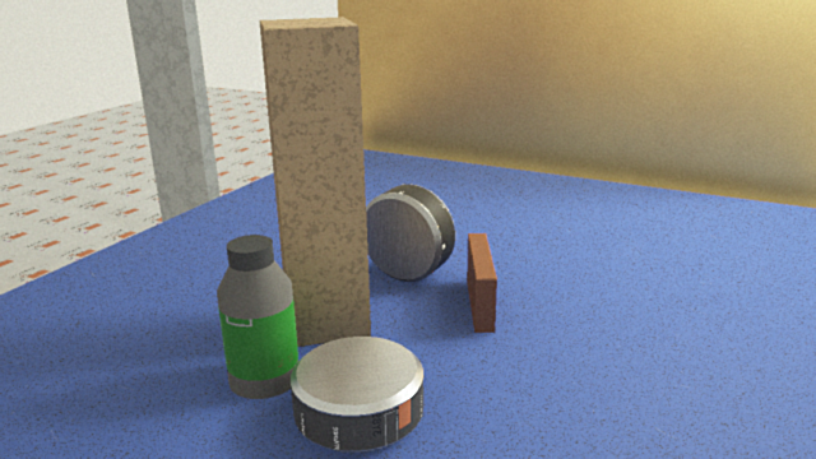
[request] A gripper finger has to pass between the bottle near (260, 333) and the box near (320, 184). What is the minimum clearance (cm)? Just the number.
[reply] 1.6
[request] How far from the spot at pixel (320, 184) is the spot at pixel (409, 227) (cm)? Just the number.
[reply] 13.5
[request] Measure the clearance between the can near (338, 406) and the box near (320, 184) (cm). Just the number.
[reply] 4.9
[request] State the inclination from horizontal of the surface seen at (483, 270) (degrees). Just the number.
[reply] 0
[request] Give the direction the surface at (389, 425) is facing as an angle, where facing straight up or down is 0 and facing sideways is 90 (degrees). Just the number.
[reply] 90
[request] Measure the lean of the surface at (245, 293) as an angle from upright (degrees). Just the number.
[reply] 30
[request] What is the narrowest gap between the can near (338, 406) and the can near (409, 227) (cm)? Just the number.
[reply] 13.6
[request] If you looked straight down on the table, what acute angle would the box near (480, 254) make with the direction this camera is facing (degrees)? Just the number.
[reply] 1
